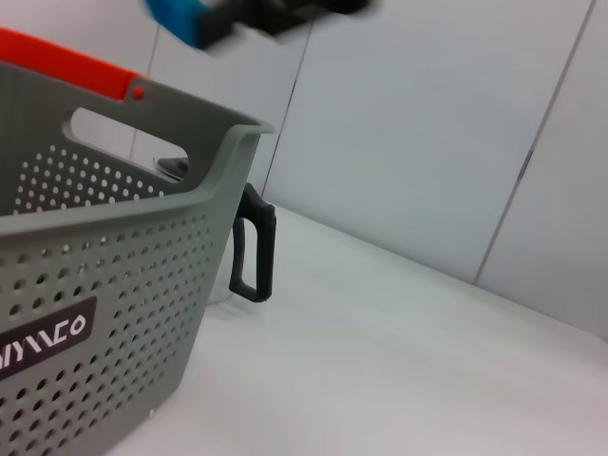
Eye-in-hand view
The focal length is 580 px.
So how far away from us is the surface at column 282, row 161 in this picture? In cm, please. 101.3 cm.
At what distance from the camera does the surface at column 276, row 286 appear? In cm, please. The surface at column 276, row 286 sits about 65.5 cm away.
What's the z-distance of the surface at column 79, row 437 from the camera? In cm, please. Depth: 28.6 cm.
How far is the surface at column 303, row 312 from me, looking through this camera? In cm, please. I'd estimate 60.9 cm.
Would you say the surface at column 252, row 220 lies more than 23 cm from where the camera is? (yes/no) Yes.
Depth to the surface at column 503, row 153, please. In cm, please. It's about 87.0 cm away.
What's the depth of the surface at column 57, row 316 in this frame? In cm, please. About 23.6 cm.
